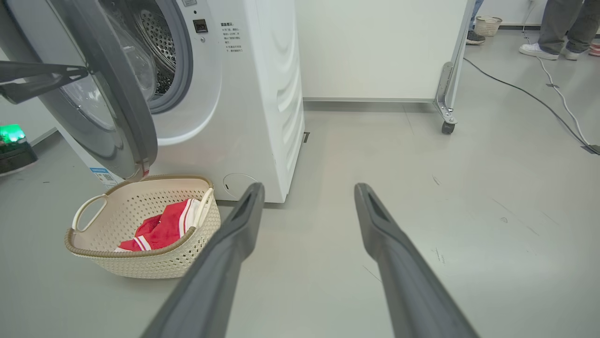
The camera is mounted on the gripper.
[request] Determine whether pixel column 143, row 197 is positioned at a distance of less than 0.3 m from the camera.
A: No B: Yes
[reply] A
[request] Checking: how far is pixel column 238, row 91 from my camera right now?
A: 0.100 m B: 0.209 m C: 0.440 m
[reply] C
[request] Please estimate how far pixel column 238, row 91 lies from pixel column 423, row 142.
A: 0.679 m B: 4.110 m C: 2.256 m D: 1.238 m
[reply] A
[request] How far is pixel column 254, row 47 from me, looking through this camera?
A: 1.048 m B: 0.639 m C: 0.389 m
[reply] C
